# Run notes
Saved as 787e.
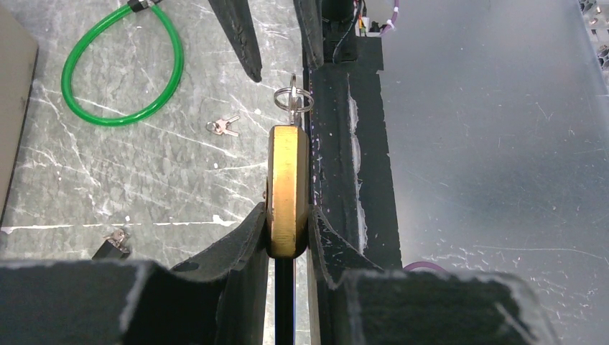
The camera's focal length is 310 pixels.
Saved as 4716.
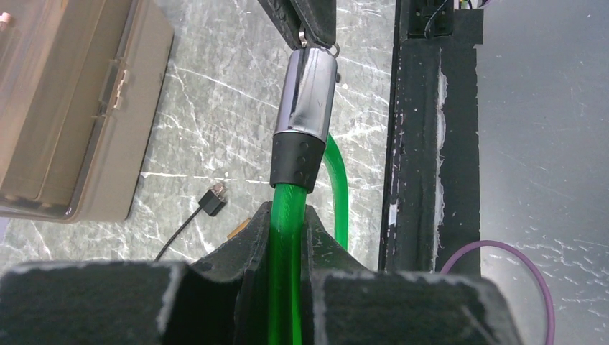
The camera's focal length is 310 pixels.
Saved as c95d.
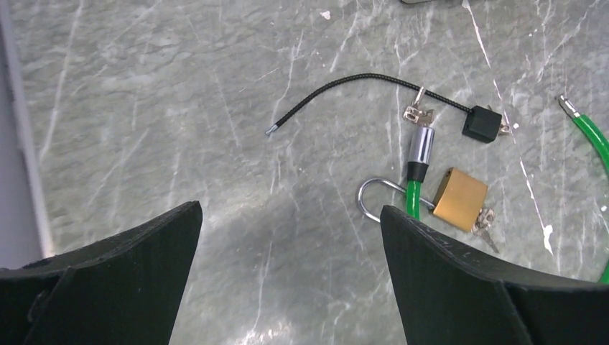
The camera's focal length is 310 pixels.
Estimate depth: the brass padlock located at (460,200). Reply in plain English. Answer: Around 32.9 cm.
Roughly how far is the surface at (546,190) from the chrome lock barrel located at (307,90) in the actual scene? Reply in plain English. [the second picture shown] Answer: It comes to 42.8 cm.
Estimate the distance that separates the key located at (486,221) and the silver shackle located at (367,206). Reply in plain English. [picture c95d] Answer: About 13.5 cm, straight-line.
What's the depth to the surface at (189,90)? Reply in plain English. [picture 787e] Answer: 49.6 cm or so.
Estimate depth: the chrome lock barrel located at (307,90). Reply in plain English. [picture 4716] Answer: I'd say 11.8 cm.
